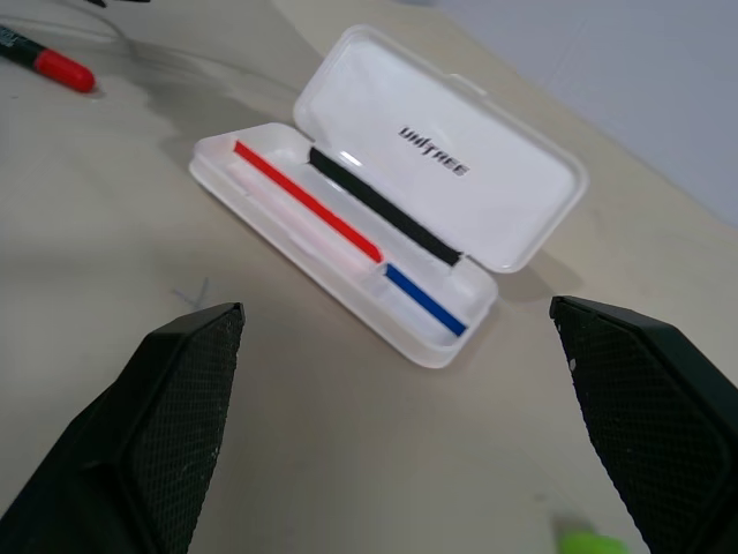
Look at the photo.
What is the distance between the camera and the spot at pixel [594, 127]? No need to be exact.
68 cm
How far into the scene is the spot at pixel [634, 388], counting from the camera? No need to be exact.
7 cm
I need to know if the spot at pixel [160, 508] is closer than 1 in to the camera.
no
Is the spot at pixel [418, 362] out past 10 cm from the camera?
yes
